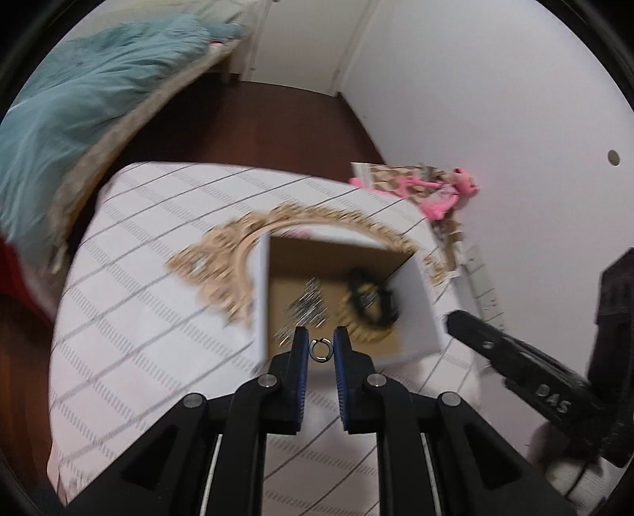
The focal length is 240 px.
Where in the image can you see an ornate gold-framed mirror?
(222,258)

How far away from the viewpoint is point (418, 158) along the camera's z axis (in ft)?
3.33

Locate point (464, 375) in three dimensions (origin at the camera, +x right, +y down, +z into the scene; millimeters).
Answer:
(214, 155, 288)

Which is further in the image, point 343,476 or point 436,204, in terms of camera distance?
point 436,204

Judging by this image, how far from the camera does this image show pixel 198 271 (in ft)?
0.82

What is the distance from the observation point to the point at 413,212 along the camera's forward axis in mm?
442

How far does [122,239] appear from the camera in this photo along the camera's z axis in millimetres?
230

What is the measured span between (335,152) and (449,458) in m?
1.49

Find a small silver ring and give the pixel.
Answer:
(320,349)

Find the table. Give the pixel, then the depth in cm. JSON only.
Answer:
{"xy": [159, 318], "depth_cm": 20.8}

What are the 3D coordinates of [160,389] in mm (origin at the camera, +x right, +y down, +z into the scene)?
(-151, 113, 174)

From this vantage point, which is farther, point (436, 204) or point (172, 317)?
point (436, 204)

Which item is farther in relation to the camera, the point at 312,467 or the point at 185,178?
the point at 185,178

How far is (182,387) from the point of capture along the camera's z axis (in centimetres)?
18.3

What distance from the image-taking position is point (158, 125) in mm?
1012

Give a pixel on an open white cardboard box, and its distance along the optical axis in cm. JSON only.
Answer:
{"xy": [426, 306], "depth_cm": 24.4}

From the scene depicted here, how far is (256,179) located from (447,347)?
1.256 feet

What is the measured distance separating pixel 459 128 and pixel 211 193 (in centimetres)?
96.7

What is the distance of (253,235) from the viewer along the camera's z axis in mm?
297

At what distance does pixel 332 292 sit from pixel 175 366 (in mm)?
194

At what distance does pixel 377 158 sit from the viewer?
135.3 centimetres
